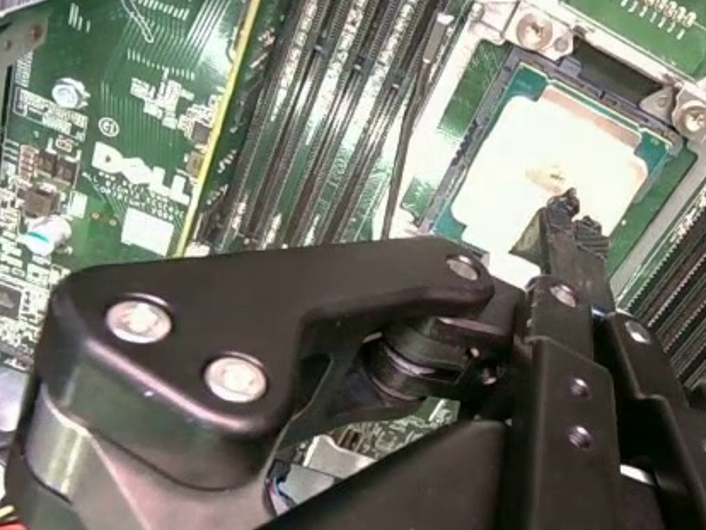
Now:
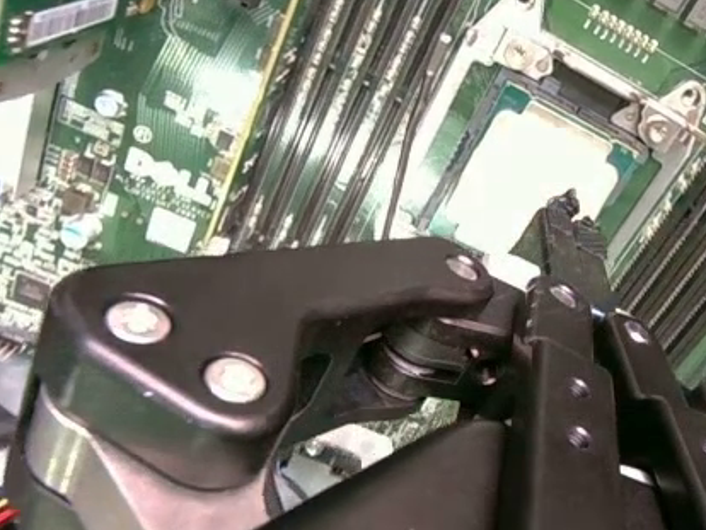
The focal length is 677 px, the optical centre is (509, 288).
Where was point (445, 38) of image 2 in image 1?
[445, 18]
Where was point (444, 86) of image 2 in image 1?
[447, 68]
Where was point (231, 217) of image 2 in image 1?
[210, 220]
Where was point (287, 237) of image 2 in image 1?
[275, 239]
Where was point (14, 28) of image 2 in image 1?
out of view
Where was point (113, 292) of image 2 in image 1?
on the gripper
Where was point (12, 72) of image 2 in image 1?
out of view
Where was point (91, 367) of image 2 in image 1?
on the gripper
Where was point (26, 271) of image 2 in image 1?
out of view
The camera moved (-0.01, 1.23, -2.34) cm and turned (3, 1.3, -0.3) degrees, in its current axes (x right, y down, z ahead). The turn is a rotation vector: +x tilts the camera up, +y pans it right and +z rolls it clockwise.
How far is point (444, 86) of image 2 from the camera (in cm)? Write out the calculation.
Same point in image 1: (447, 68)
Lens distortion: small
With the camera's turn undone = (447, 68) rotated by (-3, -1.3, 0.3) degrees = (434, 106)
Disparity in y = 106 - 86 = 20 px
Pixels from centre = 106 - 288 = -182 px
Depth = (focal length * move down - pixels from centre * move ahead) / disparity = (677 * 1.23 - (-182) * (-2.34)) / 20 = (832.71 - 425.88) / 20 = 406.83 / 20 = 20.3 cm
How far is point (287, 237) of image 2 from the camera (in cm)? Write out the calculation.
Same point in image 1: (275, 239)
Lens distortion: small
With the camera's turn undone = (275, 239) rotated by (-3, -1.3, 0.3) degrees = (258, 273)
Disparity in y = 273 - 237 = 36 px
Pixels from centre = 273 - 288 = -15 px
Depth = (focal length * move down - pixels from centre * move ahead) / disparity = (677 * 1.23 - (-15) * (-2.34)) / 36 = (832.71 - 35.1) / 36 = 797.61 / 36 = 22.2 cm
